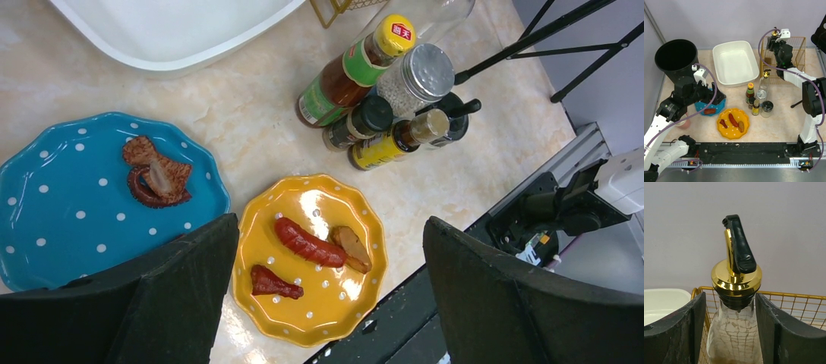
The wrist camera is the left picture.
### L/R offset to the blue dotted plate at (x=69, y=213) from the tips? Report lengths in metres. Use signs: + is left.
0.243

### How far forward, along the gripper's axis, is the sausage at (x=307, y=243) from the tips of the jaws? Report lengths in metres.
0.102

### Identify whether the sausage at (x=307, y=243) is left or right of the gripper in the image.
left

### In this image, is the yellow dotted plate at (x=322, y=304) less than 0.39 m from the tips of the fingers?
Yes.

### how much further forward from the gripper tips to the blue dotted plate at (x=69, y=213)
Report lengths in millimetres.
92

